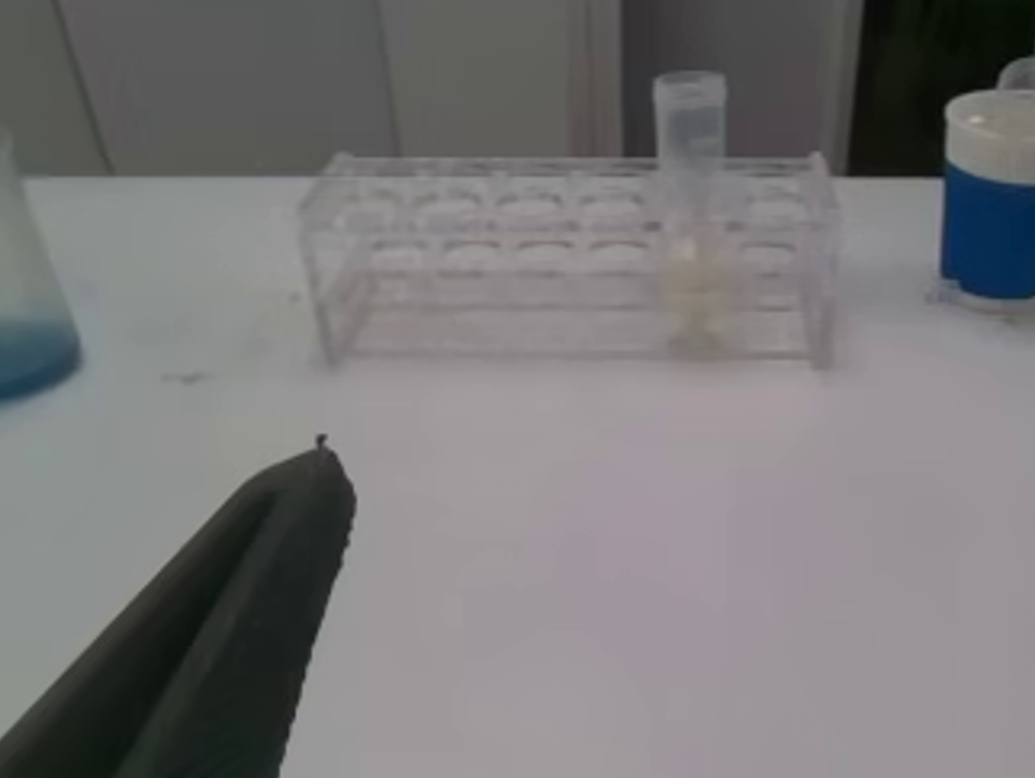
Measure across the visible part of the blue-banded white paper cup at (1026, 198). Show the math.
Real span ≈ 9.6 cm
Edge pixels: (1024, 298), (1030, 93)
Apparent span = √((1030 - 1024)² + (298 - 93)²) = 205 px
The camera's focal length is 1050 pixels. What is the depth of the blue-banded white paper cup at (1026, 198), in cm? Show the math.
Distance = focal length × real span / apparent span = 1050 × 9.6 / 205 = 49.2 cm
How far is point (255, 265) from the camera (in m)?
0.579
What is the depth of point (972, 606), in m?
0.361
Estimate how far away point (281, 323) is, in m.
0.525
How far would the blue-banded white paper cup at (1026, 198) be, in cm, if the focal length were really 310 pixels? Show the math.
Distance = focal length × real span / apparent span = 310 × 9.6 / 205 = 14.5 cm
